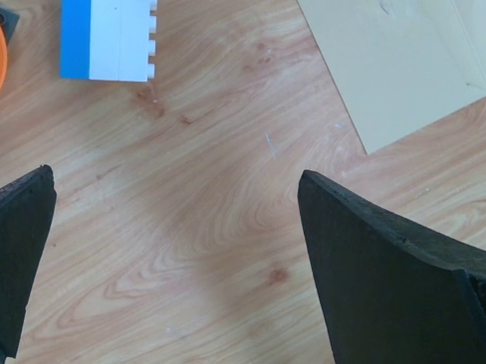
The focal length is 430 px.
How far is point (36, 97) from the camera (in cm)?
31.3
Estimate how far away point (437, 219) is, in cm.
34.0
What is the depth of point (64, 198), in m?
0.320
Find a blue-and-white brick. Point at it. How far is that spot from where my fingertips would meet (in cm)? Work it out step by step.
Where the fingertips would meet: pixel (176, 180), depth ≈ 14.9 cm
Blue-and-white brick: pixel (109, 23), depth ≈ 28.1 cm
Forward = object depth − fingertip depth = 28.1 − 14.9 = 13.2 cm
Right of the fingertips ≈ -4.5 cm
Down from the fingertips ≈ -8.7 cm
Total distance = √(forward² + right² + down²) = √(13.2² + (-4.5)² + (-8.7)²) = 16.4 cm
